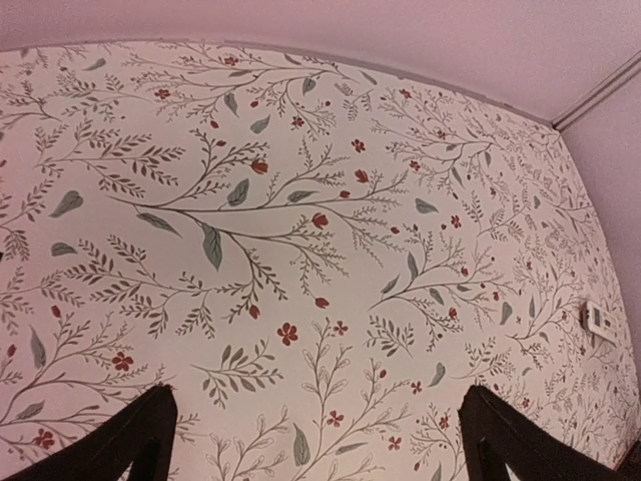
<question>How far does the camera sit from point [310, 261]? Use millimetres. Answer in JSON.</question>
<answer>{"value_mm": 289}</answer>
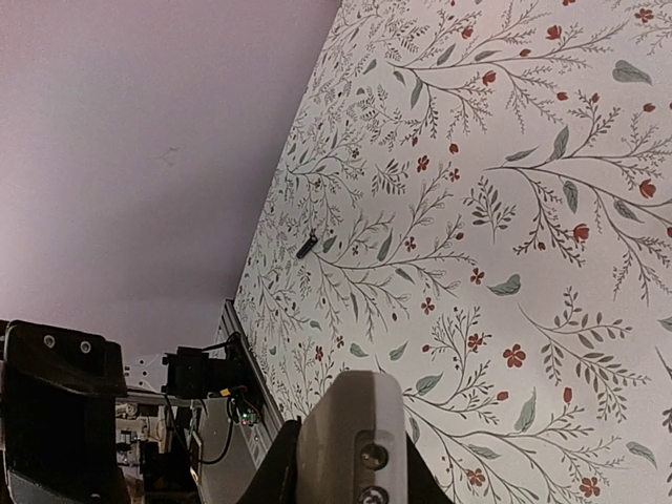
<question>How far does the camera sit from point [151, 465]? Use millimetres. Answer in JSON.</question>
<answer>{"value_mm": 2964}</answer>
